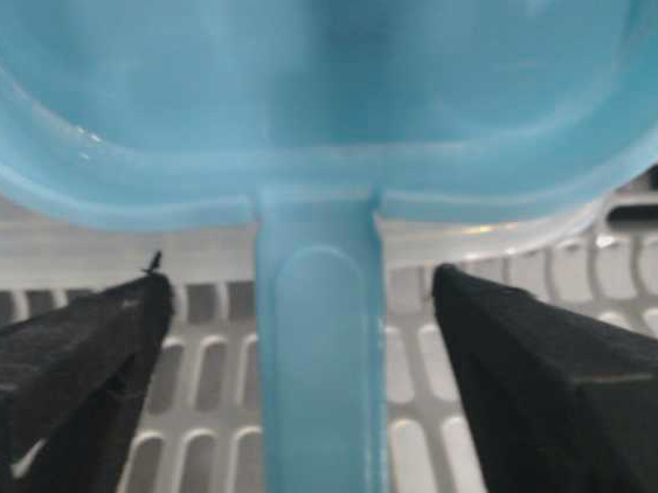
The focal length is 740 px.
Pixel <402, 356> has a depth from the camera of twenty-two centimetres.
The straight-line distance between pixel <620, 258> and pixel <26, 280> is nineteen centimetres.
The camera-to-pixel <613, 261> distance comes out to twenty-four centimetres.
